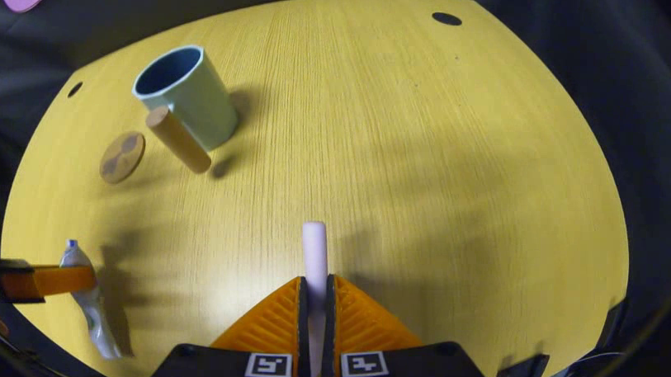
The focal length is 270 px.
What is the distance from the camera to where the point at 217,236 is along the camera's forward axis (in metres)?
0.220

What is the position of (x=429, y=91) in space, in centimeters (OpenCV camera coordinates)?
(11.1, -12.4, 27.3)

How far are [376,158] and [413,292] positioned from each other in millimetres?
137

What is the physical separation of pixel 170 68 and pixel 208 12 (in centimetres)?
36.0

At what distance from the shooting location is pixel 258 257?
211 millimetres

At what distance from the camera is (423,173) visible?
0.231 m

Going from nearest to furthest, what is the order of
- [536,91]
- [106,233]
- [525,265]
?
1. [525,265]
2. [106,233]
3. [536,91]

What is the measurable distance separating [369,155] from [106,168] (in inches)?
13.48

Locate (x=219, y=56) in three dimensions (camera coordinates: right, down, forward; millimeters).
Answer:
(-179, -233, 336)

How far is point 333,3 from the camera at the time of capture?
39.3cm

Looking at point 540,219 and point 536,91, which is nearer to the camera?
point 540,219

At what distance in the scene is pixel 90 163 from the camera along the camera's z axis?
0.264 metres

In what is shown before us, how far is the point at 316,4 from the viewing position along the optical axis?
1.297 ft

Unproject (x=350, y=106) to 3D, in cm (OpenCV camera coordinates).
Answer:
(1.7, -9.9, 27.0)

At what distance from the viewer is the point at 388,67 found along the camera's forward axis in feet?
0.968

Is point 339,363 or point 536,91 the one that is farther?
point 536,91

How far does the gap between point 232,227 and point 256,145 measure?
98mm

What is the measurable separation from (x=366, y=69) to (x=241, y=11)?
0.363m

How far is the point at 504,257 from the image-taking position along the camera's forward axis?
0.629 ft

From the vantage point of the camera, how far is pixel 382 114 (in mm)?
263

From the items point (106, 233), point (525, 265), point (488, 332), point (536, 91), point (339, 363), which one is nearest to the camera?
point (339, 363)

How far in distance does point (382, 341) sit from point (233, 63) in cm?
39.7
